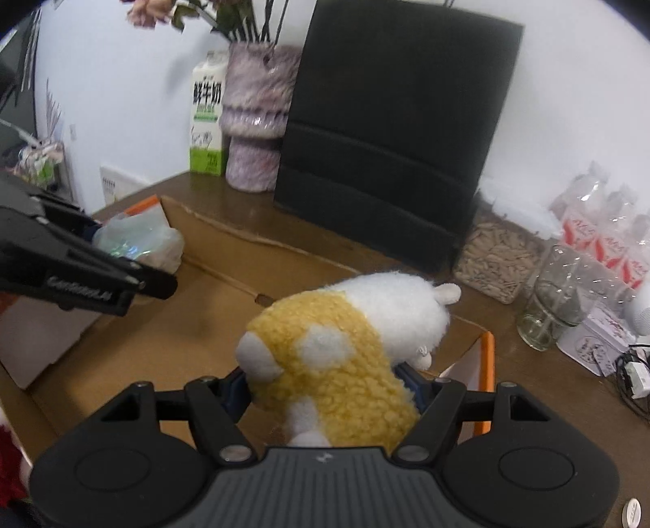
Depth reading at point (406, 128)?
approximately 28.8 cm
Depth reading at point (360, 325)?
approximately 11.6 cm
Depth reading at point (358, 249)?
approximately 38.0 cm
